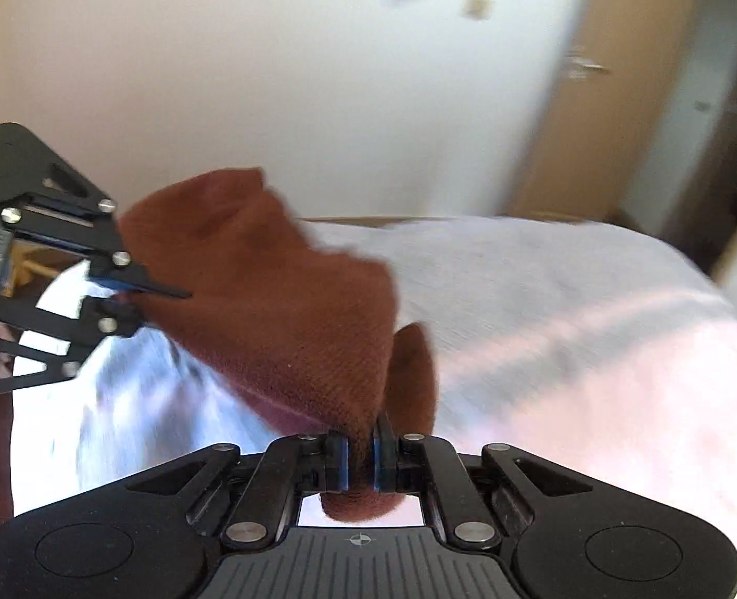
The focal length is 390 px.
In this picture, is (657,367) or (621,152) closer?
(657,367)

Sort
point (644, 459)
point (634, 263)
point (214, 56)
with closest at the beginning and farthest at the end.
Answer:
point (644, 459), point (634, 263), point (214, 56)

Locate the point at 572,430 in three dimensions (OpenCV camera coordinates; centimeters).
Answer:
(25.2, 15.8, 41.1)

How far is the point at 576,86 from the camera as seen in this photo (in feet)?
4.485

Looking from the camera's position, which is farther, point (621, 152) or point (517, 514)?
point (621, 152)

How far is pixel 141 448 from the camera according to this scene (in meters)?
0.257

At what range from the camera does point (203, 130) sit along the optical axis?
1.154 metres

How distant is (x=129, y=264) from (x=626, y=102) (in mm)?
2188

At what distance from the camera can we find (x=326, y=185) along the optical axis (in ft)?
4.932

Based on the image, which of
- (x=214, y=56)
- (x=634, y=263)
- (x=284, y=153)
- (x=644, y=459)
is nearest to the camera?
(x=644, y=459)

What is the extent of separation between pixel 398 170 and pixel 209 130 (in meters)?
0.784

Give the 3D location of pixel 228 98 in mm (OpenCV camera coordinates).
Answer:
(-458, -675, 1106)

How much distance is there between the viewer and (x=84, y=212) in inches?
5.95

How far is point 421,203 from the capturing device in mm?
1742

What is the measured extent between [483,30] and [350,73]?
0.568 m

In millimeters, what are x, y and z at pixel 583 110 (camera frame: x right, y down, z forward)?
(1017, -913, 1480)

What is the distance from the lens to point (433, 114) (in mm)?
1429

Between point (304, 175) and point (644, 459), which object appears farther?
point (304, 175)

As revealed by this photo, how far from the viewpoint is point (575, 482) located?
6.8 centimetres

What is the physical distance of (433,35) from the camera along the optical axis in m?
1.170

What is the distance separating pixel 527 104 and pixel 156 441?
183.6 centimetres

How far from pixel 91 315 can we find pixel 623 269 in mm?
827

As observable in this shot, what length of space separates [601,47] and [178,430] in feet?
6.454
